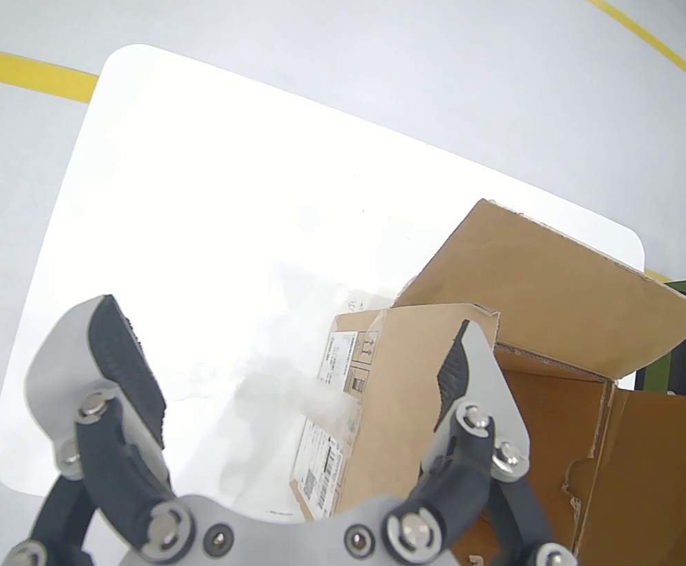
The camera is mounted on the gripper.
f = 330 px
The range from the camera to the surface at (624, 178) is 68 in.
The range from the camera to the surface at (106, 379) is 3 in.
The actual distance between the surface at (253, 249) and the surface at (275, 25) is close to 45 in.
The surface at (389, 416) and the surface at (156, 338) are 12 in apart.
Measured in 3D, the distance from the surface at (106, 379) to the surface at (627, 313) is 16 in.
Looking through the camera, the surface at (389, 416) is about 10 in away.
Seen from the camera, the surface at (253, 249) lies at a depth of 17 in.
